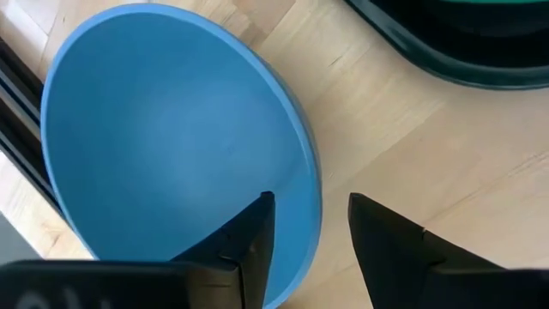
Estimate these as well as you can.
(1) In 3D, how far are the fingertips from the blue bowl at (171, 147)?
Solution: 0.105 meters.
